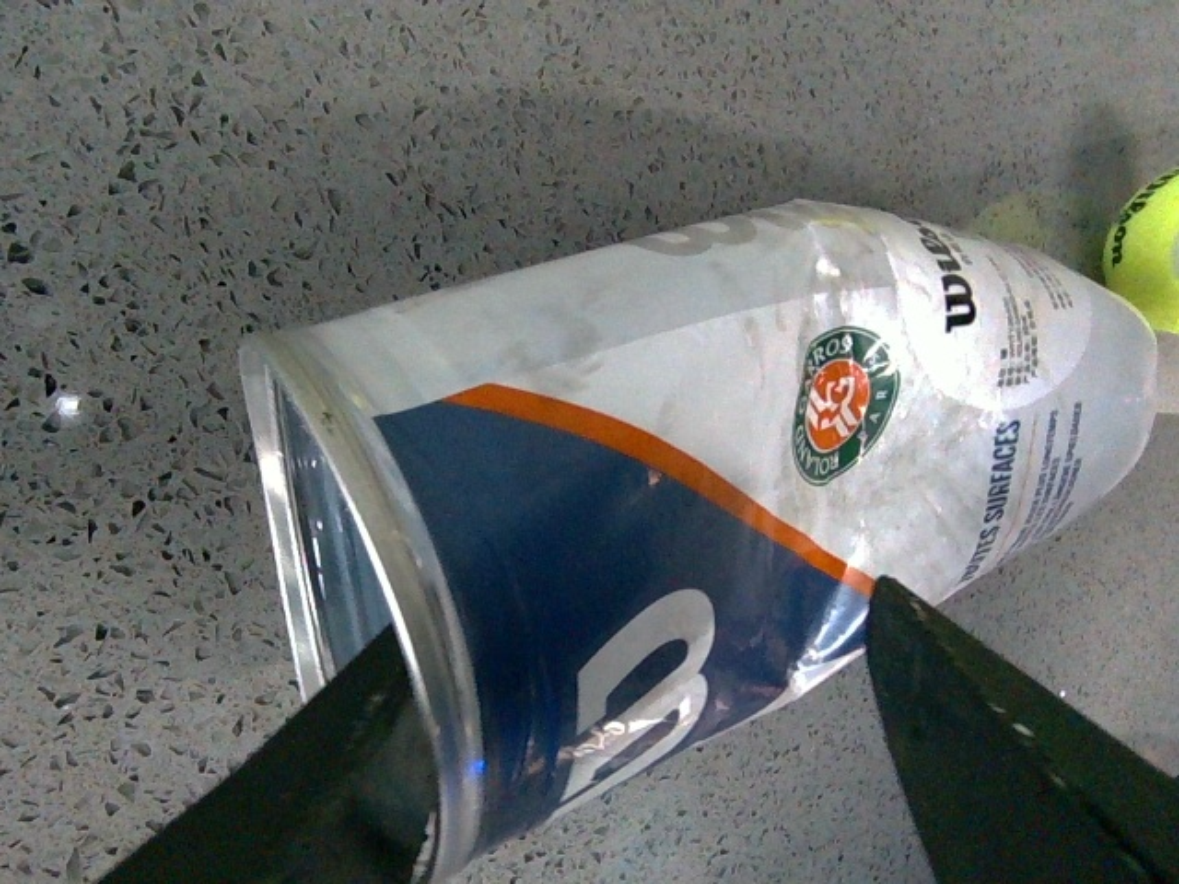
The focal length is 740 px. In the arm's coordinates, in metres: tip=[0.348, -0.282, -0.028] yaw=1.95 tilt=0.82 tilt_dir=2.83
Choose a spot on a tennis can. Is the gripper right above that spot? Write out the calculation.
Tennis can: pixel (700, 479)
Spot straight below the gripper: (653, 607)
Error right in the image ≈ 0.002 m
Error up in the image ≈ 0.018 m
Image right, in the arm's axes = (cos(yaw), sin(yaw)) = (cos(1.95), sin(1.95)) = (-0.370, 0.929)
Image up, in the arm's axes = (-sin(yaw), cos(yaw)) = (-0.929, -0.370)
Move = error right × image right + error up × image up = 0.002 × (-0.370, 0.929) + 0.018 × (-0.929, -0.370) = (-0.017, -0.005) m
Goal = tip + move = (0.348, -0.282) + (-0.017, -0.005) = (0.331, -0.287) m
Length of the move = √((-0.017)² + (-0.005)²) = 0.018 m
Lined up (within 0.02 m)? 0.018 < 0.02, so yes
